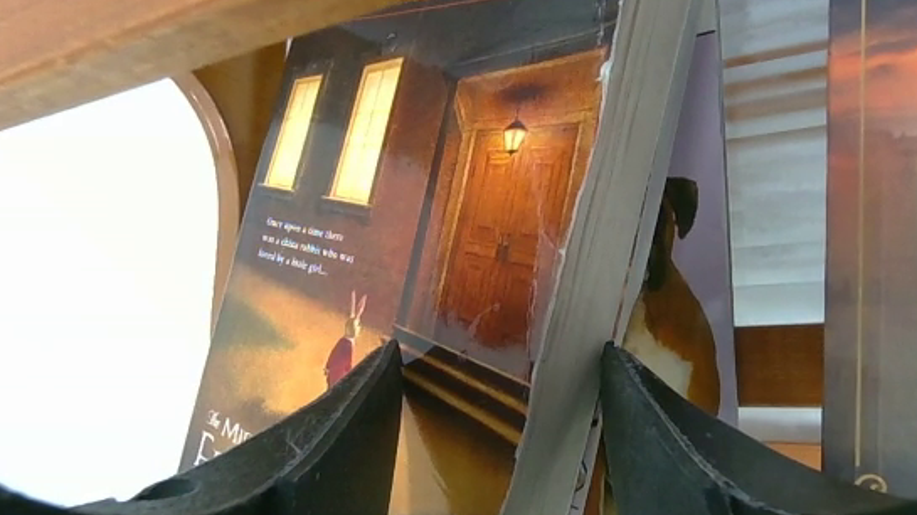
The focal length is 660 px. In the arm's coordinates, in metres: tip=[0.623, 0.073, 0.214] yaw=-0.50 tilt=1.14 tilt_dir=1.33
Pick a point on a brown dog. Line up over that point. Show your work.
Brown dog: at (670, 337)
Going straight down, the gripper lands at: (500, 364)
Offset right in the image ~ 0.033 m
Offset up in the image ~ 0.006 m
Image right, in the arm's axes = (cos(yaw), sin(yaw)) = (cos(-0.50), sin(-0.50)) = (0.878, -0.479)
Image up, in the arm's axes = (-sin(yaw), cos(yaw)) = (0.479, 0.878)
Move = offset right * image right + offset up * image up = 0.033 * (0.878, -0.479) + 0.006 * (0.479, 0.878) = (0.032, -0.011) m
Target = tip + move = (0.623, 0.073) + (0.032, -0.011) = (0.655, 0.062) m
Length of the move = sqrt(0.032**2 + (-0.011)**2) = 0.034 m
Already lined up (within 0.02 m)? 0.034 >= 0.02, so no
